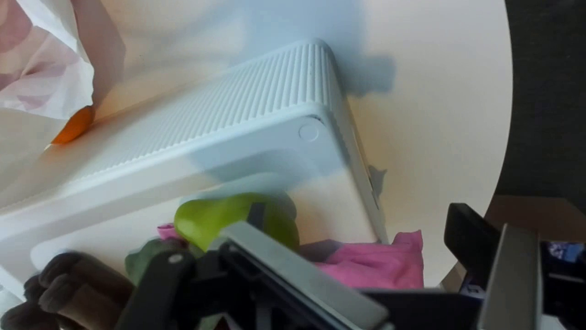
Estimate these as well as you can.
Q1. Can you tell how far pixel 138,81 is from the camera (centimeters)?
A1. Approximately 38.0 cm.

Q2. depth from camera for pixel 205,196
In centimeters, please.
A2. It's roughly 27.2 cm from the lens.

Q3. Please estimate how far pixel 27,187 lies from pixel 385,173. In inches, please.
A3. That's roughly 15.2 in.

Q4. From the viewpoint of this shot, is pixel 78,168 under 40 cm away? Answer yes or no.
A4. yes

